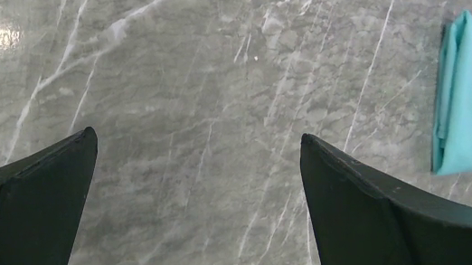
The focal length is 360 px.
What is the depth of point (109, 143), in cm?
24.9
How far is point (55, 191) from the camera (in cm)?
11.2
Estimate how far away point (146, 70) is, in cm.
26.1
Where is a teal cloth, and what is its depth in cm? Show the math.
Pixel: (468, 102)
Edge pixels: (467, 11), (467, 171)
Size in the image = 171 - 11 = 160 px
Real size ~ 20.4 cm
Distance = focal length * real size / size in the image = 360 * 20.4 / 160 = 45.9 cm
